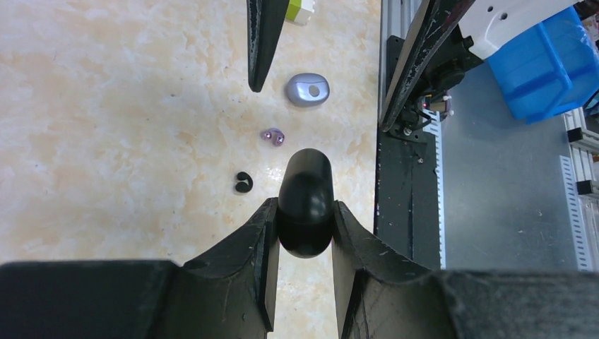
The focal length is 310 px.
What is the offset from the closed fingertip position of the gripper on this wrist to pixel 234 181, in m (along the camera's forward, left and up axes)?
(0.235, 0.088, 0.004)

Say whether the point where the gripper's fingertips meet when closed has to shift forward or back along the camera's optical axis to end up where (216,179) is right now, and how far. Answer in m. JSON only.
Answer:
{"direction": "forward", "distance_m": 0.227}

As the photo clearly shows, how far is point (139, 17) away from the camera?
391 mm

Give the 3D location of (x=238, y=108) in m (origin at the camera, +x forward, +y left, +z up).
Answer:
(0.411, 0.089, 0.082)

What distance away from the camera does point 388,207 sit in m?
0.461

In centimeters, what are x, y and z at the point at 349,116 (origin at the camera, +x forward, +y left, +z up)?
(47.9, -7.0, 8.2)

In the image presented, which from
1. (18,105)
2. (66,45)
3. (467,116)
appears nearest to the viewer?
(18,105)

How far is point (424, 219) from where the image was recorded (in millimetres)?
479

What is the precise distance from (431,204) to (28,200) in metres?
0.517

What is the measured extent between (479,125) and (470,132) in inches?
1.30

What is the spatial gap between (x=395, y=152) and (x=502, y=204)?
0.244 metres

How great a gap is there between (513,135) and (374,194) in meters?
0.380

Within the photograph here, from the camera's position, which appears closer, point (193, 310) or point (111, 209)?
point (193, 310)

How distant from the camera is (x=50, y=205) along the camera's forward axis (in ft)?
1.005

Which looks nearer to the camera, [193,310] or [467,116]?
[193,310]

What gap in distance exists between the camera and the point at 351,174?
1.489 ft

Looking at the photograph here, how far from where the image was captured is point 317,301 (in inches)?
15.22

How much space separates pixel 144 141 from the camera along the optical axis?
1.167ft

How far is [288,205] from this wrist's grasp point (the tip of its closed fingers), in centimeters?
2.8

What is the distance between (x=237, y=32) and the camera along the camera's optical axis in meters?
0.440

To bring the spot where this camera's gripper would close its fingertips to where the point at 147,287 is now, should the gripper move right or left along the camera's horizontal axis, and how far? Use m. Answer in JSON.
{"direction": "left", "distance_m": 0.017}

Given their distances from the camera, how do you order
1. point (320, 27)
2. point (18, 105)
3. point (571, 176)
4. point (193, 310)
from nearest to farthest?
1. point (193, 310)
2. point (18, 105)
3. point (320, 27)
4. point (571, 176)

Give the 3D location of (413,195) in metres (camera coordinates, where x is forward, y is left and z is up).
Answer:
(0.481, -0.172, -0.042)

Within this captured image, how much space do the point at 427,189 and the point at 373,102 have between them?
168mm

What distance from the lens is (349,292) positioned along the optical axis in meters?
0.079

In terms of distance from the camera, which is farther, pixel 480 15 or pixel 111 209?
pixel 480 15
